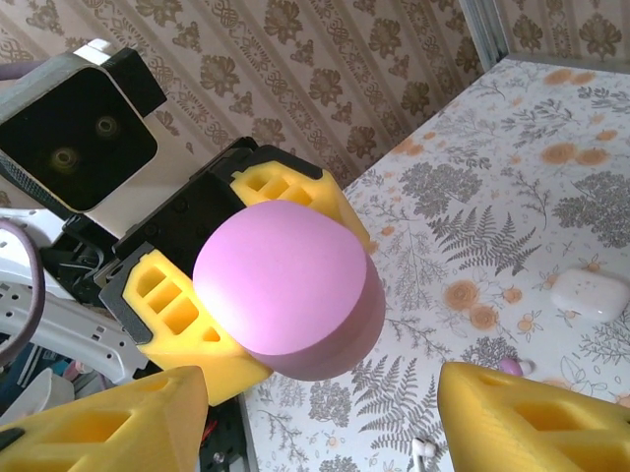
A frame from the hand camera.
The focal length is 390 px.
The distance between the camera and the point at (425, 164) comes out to 65 cm.
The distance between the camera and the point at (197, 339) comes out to 11 cm.
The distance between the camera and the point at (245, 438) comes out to 50 cm.
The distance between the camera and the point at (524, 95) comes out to 62 cm.
